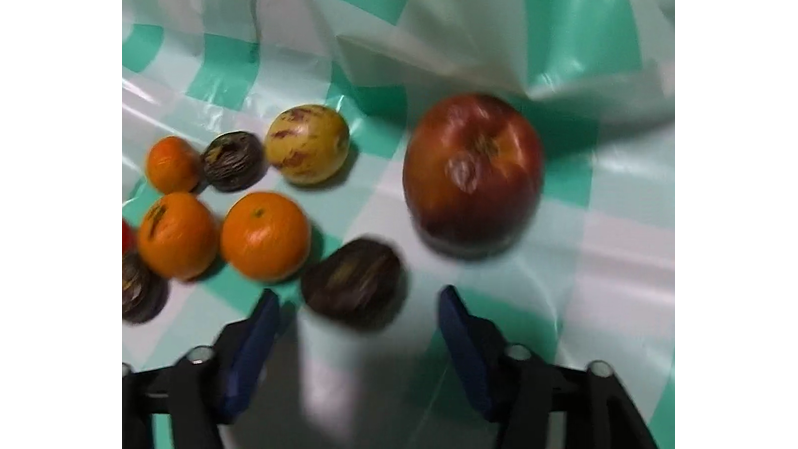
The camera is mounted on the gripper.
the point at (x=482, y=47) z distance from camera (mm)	91
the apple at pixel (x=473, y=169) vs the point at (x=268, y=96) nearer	apple at pixel (x=473, y=169)
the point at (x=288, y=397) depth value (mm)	103
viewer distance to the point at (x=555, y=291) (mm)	126
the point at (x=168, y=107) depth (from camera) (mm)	170
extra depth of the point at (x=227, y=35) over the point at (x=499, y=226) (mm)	47
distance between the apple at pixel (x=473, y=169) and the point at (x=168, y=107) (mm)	221
